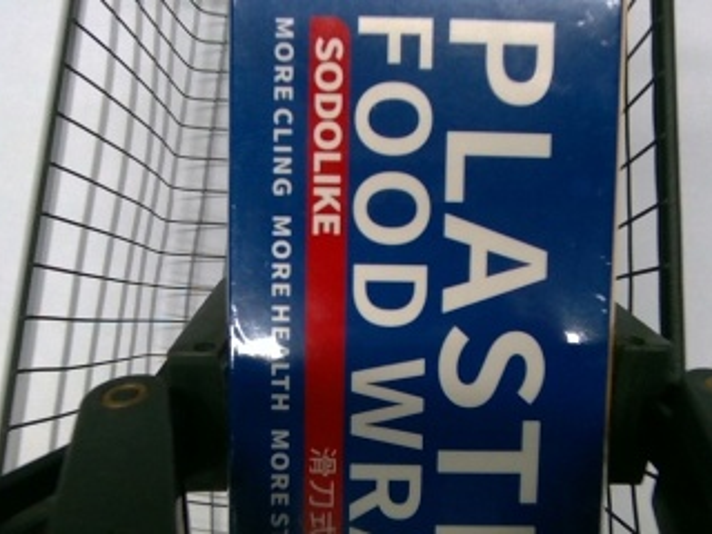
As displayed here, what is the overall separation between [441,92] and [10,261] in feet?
0.697

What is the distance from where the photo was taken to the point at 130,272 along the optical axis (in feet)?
0.635

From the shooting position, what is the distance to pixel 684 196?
0.171m

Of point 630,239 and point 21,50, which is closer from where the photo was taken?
point 630,239

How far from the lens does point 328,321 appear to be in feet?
0.188

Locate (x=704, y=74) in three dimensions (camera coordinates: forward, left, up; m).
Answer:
(0.176, -0.128, 0.071)

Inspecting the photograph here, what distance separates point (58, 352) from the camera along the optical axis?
0.632ft

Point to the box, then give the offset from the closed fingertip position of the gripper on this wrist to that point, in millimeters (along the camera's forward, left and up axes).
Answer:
(421, 268), offset (-56, 1, 8)

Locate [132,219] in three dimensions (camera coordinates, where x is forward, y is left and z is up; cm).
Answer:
(19.7, 9.1, 2.0)

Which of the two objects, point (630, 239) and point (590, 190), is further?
point (630, 239)

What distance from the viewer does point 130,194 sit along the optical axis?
19.8 centimetres

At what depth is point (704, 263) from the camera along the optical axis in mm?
168

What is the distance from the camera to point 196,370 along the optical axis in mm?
65

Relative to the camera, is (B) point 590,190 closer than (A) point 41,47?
Yes

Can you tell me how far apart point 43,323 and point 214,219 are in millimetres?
82

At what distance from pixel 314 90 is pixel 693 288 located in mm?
168

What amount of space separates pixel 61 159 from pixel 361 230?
19.8cm

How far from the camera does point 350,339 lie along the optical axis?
0.188 feet
